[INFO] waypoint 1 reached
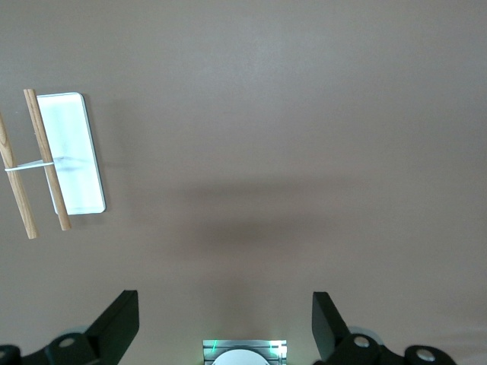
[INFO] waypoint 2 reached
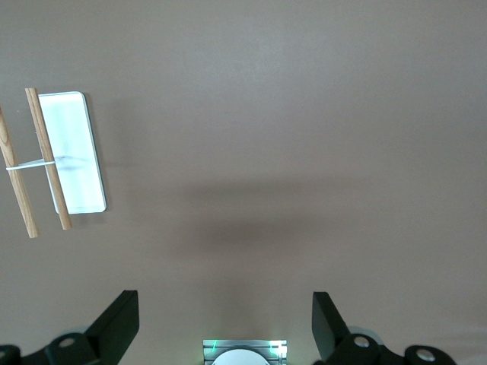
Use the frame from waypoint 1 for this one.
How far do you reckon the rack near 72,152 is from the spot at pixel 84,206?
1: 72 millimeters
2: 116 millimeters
2
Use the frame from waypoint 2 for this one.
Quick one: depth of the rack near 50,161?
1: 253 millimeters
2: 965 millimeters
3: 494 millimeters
3
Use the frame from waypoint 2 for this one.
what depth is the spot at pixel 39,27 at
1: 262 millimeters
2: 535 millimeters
2
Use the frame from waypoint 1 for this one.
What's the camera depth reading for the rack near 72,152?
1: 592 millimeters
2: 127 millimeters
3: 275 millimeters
1
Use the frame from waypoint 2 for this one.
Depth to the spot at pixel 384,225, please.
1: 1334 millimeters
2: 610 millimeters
2
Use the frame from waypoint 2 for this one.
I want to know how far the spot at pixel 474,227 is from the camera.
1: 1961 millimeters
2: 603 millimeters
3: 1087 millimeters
2
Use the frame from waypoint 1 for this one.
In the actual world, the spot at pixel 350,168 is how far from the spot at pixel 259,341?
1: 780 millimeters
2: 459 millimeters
2
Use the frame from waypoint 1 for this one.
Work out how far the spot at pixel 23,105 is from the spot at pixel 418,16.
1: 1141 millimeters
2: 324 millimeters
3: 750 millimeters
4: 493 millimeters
3
